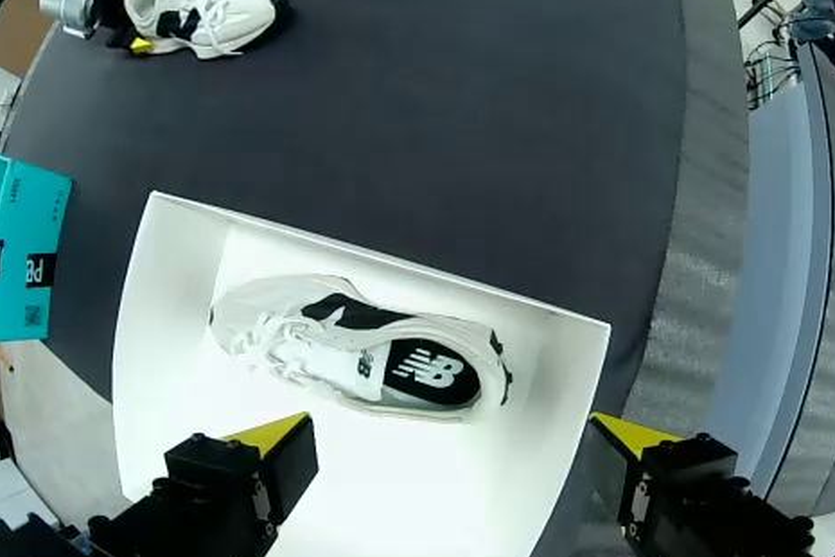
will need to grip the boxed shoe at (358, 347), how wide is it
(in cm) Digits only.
8.1
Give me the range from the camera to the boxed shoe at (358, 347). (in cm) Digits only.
28.5
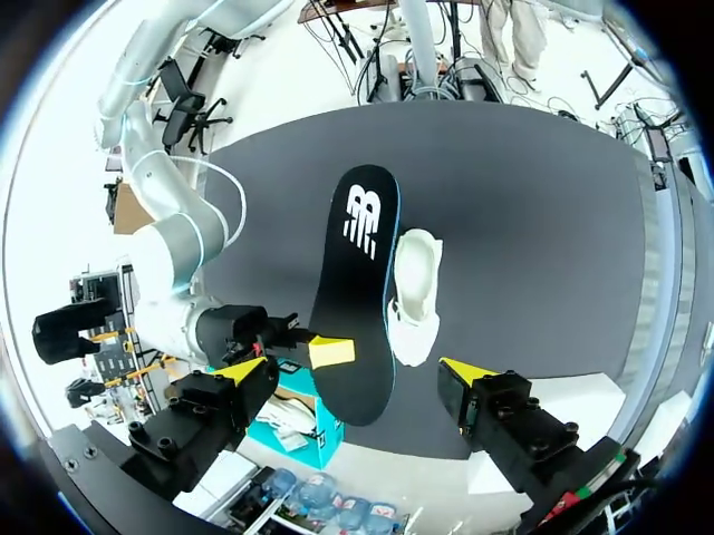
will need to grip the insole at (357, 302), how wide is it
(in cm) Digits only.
6.5
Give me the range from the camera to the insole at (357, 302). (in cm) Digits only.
19.9
